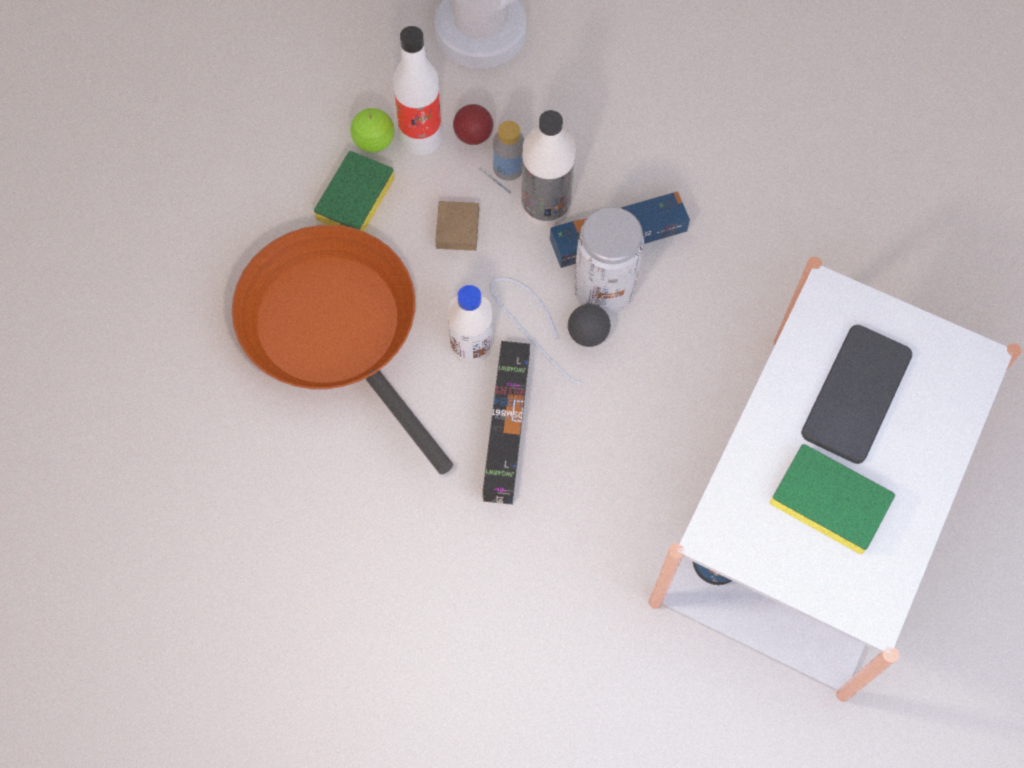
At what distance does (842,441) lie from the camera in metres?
1.57

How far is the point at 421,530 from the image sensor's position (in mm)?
1767

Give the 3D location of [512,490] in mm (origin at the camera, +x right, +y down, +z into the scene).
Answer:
(1, 132, 1742)

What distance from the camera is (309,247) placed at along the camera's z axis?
1.90m

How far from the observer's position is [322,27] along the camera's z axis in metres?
2.07

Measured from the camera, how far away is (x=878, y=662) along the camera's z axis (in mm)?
1506

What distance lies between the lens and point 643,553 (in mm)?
1758

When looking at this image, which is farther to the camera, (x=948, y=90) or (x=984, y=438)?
(x=948, y=90)

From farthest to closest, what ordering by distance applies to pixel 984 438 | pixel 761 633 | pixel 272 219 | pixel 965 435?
pixel 272 219 > pixel 984 438 > pixel 761 633 > pixel 965 435

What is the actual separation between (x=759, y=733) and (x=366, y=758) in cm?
46.6

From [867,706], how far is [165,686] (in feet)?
2.76

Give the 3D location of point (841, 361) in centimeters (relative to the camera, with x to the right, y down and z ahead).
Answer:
(37.6, -2.6, 161.0)

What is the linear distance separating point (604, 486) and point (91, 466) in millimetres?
654

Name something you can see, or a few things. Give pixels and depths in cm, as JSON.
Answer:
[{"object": "pan", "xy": [330, 316], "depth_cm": 187.9}, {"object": "bottle", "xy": [417, 96], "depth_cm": 185.5}]

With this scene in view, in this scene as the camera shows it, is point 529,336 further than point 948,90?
No

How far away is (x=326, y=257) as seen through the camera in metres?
1.91

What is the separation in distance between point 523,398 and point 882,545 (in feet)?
1.61

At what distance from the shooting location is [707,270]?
1.92 m
